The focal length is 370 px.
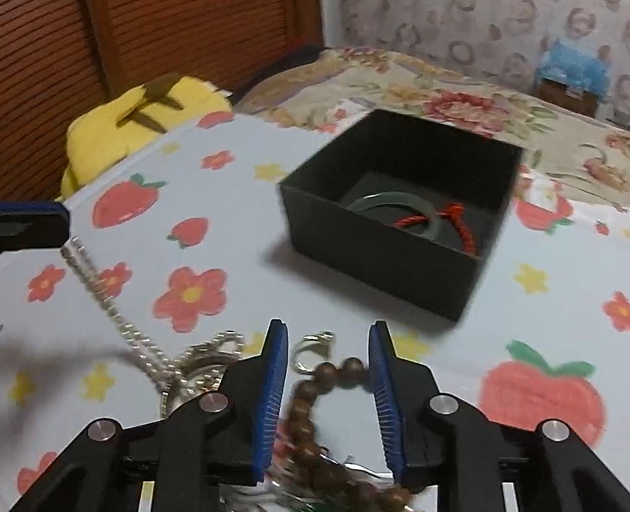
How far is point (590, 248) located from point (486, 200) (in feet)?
0.32

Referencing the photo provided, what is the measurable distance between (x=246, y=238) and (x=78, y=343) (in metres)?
0.15

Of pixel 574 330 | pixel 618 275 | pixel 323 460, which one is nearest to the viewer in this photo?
pixel 323 460

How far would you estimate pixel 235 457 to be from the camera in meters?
0.07

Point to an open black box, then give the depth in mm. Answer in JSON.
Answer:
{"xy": [403, 214], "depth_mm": 276}

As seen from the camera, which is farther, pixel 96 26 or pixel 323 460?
pixel 96 26

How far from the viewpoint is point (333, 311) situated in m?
0.23

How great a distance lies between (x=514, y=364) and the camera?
183 millimetres

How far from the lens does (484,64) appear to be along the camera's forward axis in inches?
65.76

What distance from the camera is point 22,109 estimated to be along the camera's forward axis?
61.0 cm

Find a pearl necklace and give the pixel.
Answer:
[101, 284]

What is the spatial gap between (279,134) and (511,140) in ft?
2.55

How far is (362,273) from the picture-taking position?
9.05 inches

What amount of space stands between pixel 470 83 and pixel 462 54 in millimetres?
796

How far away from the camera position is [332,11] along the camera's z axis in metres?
1.96

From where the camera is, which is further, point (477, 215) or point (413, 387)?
point (477, 215)

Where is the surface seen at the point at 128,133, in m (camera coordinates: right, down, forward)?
(-0.355, -0.228, 0.615)

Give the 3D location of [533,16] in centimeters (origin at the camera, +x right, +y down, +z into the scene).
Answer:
(108.7, -119.2, 133.1)

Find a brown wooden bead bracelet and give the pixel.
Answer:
[323, 407]

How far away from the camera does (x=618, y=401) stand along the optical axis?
150 mm
